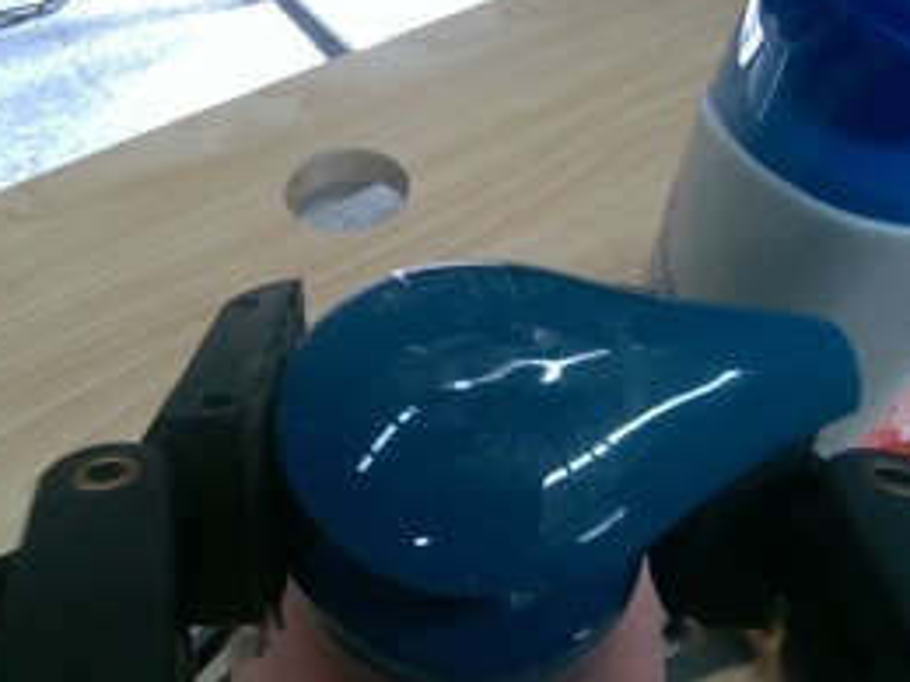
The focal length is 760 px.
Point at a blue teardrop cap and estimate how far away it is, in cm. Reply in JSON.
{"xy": [526, 407], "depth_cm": 7.0}
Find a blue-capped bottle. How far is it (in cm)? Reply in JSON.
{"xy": [908, 120], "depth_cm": 7.1}
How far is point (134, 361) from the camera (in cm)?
25.6
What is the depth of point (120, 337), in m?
0.263
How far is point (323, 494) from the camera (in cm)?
7.0
